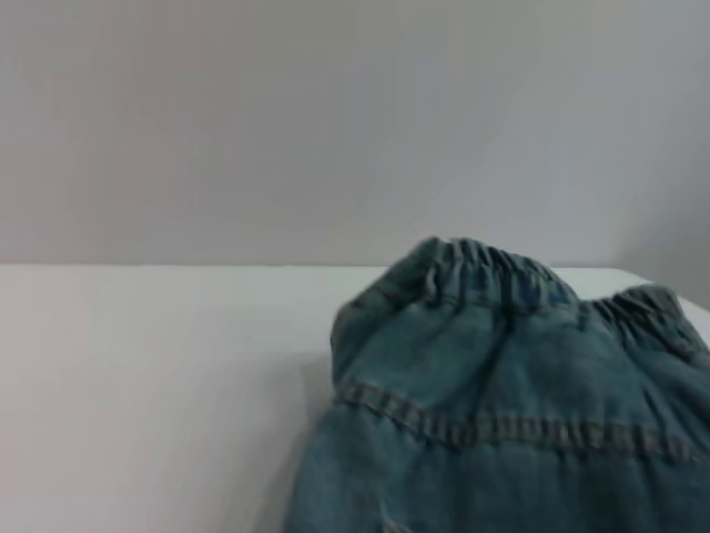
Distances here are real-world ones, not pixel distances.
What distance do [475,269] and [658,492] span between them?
0.105 metres

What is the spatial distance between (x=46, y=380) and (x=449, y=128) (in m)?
0.308

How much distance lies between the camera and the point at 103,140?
1.118 ft

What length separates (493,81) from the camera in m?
0.465

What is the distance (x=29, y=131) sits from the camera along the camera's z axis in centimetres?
32.0

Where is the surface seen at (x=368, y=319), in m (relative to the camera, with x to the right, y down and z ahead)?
(0.009, 0.020, 0.275)

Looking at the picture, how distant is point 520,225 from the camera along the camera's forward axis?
0.570 metres

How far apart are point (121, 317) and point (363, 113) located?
191mm

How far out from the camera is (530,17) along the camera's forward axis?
45.2 centimetres

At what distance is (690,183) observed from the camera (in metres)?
0.685

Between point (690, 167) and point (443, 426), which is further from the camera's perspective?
point (690, 167)

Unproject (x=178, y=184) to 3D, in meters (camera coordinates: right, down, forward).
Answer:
(-0.094, -0.047, 0.376)

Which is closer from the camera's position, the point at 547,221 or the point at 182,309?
the point at 182,309

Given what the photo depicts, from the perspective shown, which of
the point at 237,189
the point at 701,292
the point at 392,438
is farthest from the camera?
the point at 701,292

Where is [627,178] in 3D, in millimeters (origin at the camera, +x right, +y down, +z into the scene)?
(253, -83, 618)

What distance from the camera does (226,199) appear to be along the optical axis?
0.398m

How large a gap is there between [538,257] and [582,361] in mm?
388

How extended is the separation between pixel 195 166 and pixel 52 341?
12.9cm

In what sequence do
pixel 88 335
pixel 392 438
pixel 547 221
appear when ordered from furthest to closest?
pixel 547 221
pixel 88 335
pixel 392 438

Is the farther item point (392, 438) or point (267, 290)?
point (267, 290)

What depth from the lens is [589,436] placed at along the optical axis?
0.213 m

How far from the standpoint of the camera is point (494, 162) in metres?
0.510

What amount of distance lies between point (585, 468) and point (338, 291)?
24.7cm
